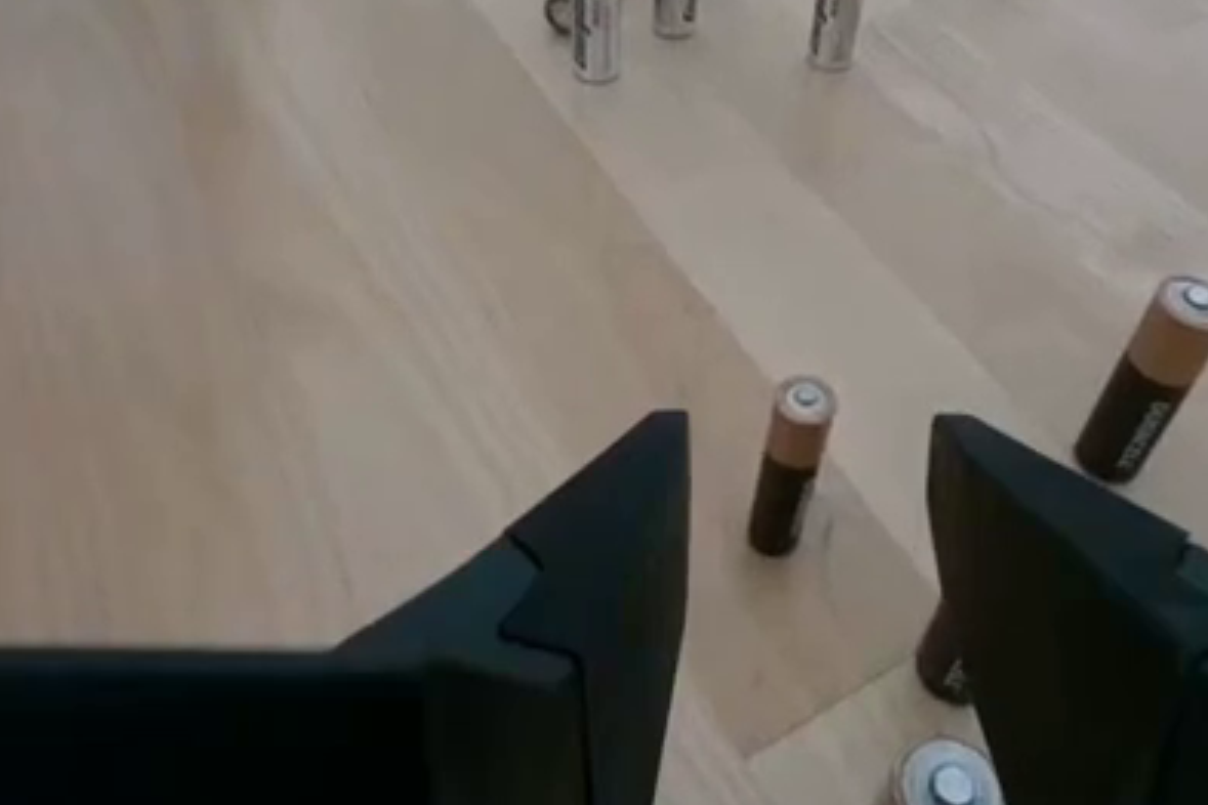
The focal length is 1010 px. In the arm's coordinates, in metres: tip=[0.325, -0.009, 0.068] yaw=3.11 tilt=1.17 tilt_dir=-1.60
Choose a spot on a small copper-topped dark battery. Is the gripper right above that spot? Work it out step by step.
Small copper-topped dark battery: pixel (791, 468)
Where the gripper would land: (783, 736)
Offset right in the image: about 0.001 m
Offset up in the image: about 0.032 m
Image right, in the arm's axes = (cos(yaw), sin(yaw)) = (cos(3.11), sin(3.11)) = (-1.000, 0.032)
Image up, in the arm's axes = (-sin(yaw), cos(yaw)) = (-0.032, -1.000)
Move = offset right * image right + offset up * image up = 0.001 * (-1.000, 0.032) + 0.032 * (-0.032, -1.000) = (-0.002, -0.032) m
Target = tip + move = (0.325, -0.009) + (-0.002, -0.032) = (0.323, -0.041) m
Distance to move = sqrt((-0.002)^2 + (-0.032)^2) = 0.032 m
Lined up (within 0.02 m)? 0.032 >= 0.02, so no
